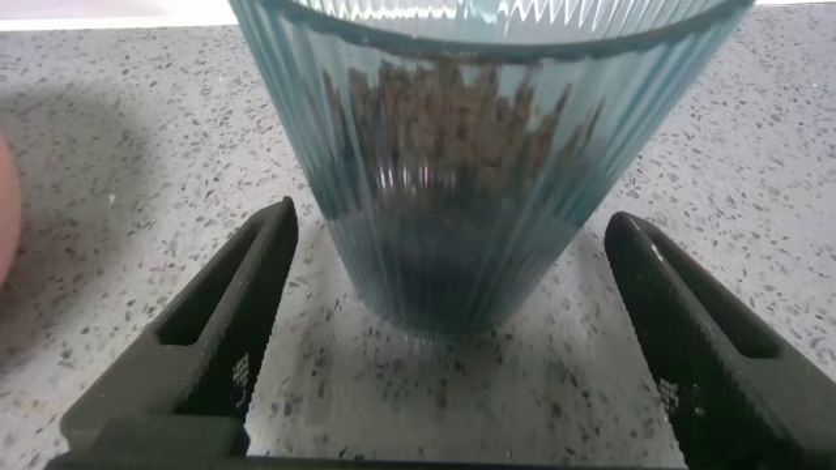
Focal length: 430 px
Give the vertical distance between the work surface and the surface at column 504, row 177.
Its height is 8.5 centimetres.
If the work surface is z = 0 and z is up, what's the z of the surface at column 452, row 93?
Its height is 10.0 centimetres.
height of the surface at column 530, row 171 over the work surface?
It's 8.6 centimetres up.
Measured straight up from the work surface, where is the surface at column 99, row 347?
Its height is 0.0 centimetres.
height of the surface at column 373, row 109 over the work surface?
Its height is 9.6 centimetres.
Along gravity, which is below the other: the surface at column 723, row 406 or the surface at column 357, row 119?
It's the surface at column 723, row 406.
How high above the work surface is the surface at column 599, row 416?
It's 0.0 centimetres up.
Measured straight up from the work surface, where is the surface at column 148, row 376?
It's 6.2 centimetres up.
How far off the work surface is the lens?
It's 13.3 centimetres up.
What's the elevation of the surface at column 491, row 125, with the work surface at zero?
It's 9.5 centimetres up.
